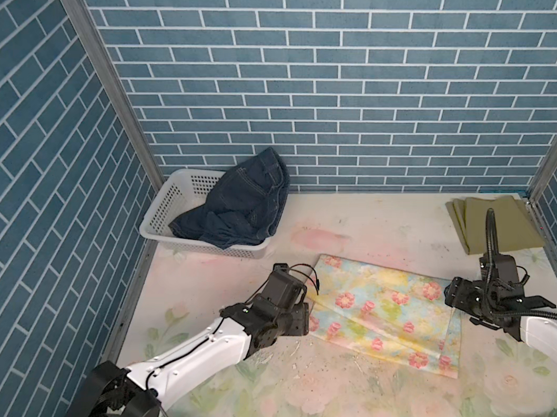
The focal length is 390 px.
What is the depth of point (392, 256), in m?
1.097
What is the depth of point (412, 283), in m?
0.999
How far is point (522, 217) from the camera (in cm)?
115.7
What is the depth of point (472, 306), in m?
0.805
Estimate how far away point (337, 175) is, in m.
1.230
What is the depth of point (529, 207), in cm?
124.8
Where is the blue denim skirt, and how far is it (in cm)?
(248, 201), 116.5 cm
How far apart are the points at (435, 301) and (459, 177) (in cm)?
46.0
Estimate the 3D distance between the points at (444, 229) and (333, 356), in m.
0.513
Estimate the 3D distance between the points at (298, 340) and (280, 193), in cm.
39.3
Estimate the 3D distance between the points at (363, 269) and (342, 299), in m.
0.105
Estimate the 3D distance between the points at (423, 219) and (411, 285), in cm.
26.4
